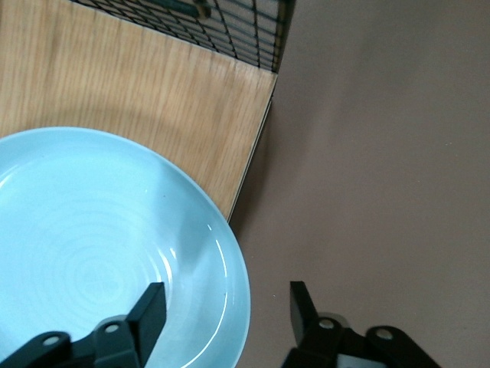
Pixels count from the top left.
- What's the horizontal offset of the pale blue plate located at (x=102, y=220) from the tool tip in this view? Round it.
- left 0.07 m
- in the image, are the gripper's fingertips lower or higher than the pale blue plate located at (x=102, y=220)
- lower
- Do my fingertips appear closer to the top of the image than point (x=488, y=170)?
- no
